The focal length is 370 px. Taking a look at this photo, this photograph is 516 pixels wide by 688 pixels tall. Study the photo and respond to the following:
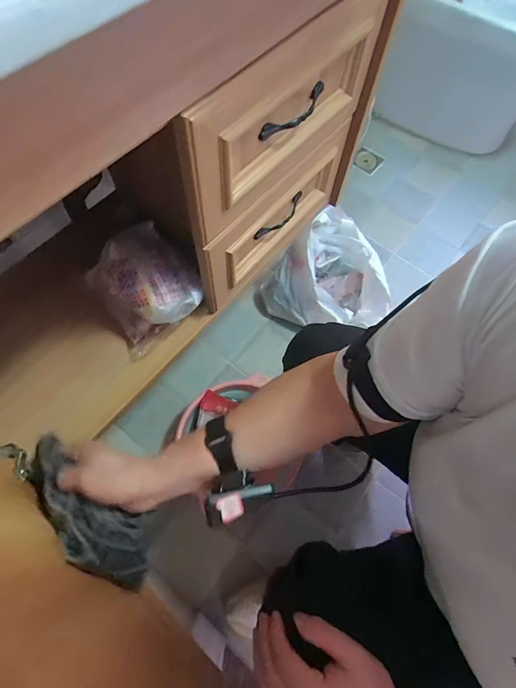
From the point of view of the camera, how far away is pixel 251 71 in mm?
351

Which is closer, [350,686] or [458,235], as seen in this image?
[350,686]

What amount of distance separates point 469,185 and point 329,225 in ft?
2.288

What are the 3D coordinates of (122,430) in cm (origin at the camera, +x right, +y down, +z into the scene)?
(-32.4, 20.6, 88.9)

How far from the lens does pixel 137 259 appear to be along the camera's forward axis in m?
0.555

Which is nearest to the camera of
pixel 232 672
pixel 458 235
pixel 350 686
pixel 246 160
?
pixel 350 686

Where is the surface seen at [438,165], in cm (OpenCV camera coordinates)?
(61.5, -60.9, 126.5)

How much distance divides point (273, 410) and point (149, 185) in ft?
1.512

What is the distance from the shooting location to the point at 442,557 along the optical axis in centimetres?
31.8

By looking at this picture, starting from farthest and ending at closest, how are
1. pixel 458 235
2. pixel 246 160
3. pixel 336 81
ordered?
pixel 458 235, pixel 336 81, pixel 246 160

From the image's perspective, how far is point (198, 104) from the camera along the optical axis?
1.090ft

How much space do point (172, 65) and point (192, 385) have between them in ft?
2.282

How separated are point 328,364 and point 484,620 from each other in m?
0.238

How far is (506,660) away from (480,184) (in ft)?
4.527

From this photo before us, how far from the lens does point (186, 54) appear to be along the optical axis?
314mm

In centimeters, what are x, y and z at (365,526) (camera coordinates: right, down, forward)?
(24.2, 40.9, 83.3)

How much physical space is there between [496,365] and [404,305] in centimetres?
13.2

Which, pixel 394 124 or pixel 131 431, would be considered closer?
pixel 131 431

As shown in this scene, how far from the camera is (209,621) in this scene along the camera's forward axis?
744mm

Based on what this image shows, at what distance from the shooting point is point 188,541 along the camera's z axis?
79.7 centimetres

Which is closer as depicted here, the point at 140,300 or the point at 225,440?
the point at 225,440

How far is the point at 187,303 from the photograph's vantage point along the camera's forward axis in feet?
1.882

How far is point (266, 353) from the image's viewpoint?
1002mm
